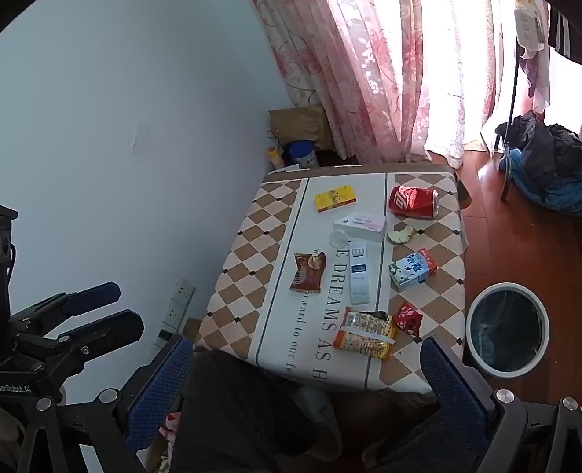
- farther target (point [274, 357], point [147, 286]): point [147, 286]
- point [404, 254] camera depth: 21.0 in
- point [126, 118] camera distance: 27.0 in
